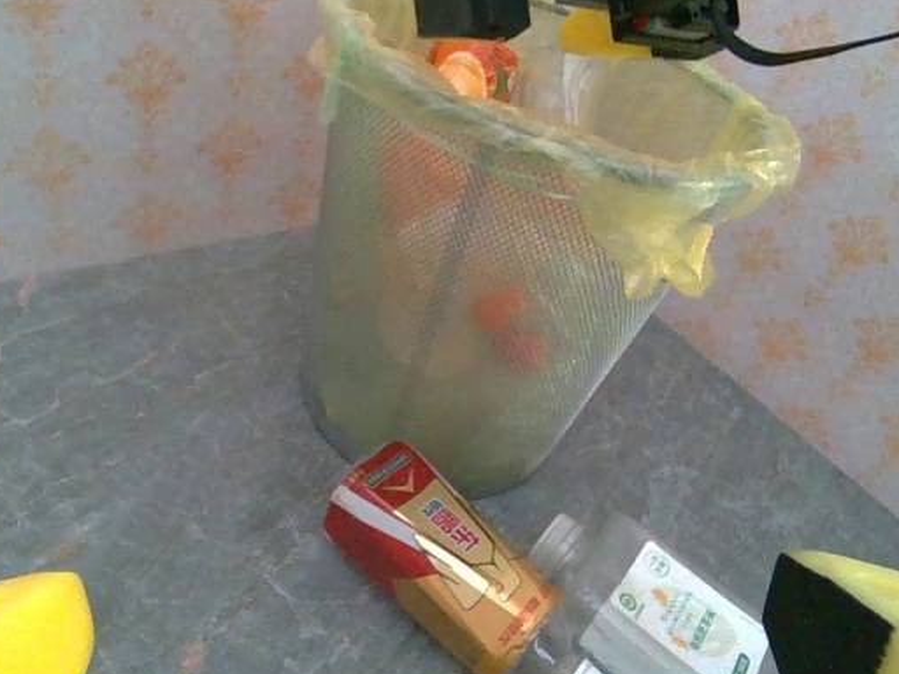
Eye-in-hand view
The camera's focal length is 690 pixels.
Input: how far in front of the tool tip is the white-labelled bottle at column 680, row 648, along the approach
Answer in a sentence.
Output: For the fingertips to be even with the white-labelled bottle at column 680, row 648, the arm must advance 8.1 inches.
Input: Need the left-right offset of the white-labelled bottle at column 680, row 648 wrt the fingertips. Answer in a sentence.
Output: I need to move sideways to line up with the white-labelled bottle at column 680, row 648, and the move is 5.7 inches to the right.
